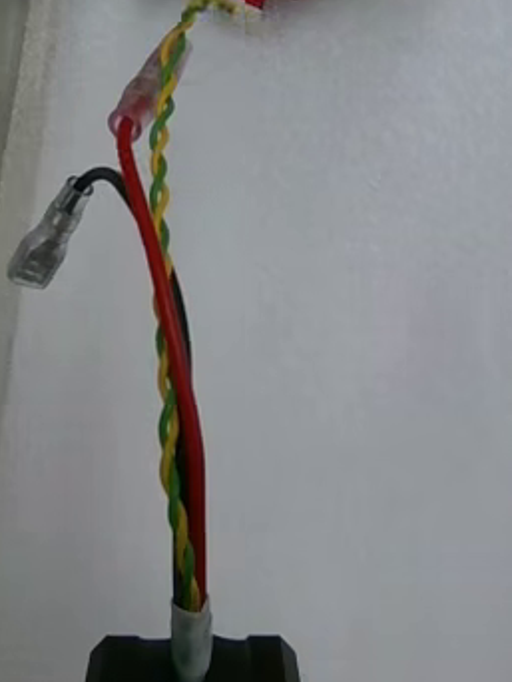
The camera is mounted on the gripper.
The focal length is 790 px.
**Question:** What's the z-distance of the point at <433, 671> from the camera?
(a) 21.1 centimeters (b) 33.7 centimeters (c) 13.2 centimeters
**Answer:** a

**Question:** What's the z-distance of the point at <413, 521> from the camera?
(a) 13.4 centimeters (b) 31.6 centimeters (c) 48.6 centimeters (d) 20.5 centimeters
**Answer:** d

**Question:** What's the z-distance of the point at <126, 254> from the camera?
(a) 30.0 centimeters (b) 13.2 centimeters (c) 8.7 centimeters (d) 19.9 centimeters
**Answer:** d

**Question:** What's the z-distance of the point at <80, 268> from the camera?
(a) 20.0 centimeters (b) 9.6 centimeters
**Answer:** a

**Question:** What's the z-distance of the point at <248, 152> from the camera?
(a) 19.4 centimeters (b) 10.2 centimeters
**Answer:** a

